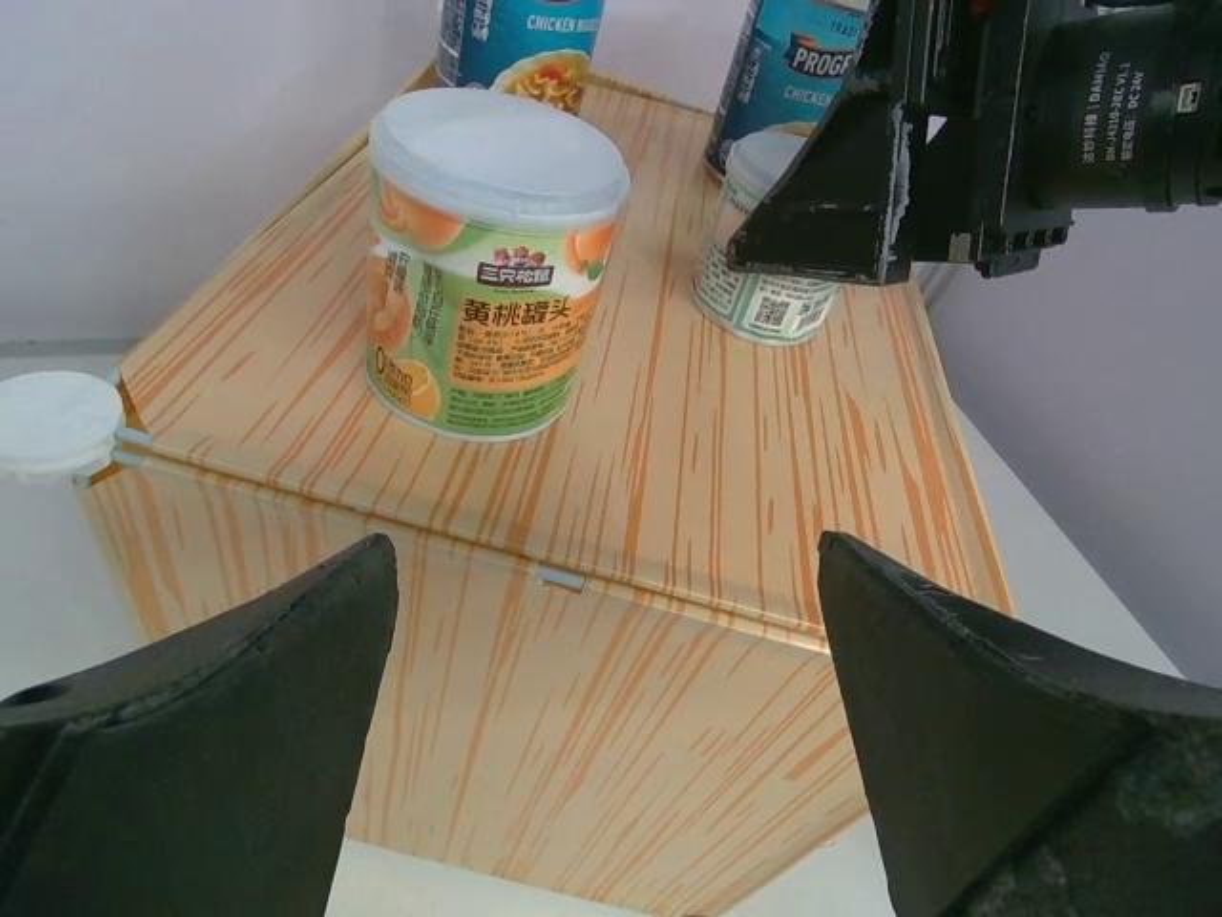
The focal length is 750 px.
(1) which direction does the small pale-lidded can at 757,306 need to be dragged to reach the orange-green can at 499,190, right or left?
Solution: Left.
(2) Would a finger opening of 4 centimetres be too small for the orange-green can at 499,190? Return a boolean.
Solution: True
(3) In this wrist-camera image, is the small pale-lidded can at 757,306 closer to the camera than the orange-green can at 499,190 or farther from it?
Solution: Farther.
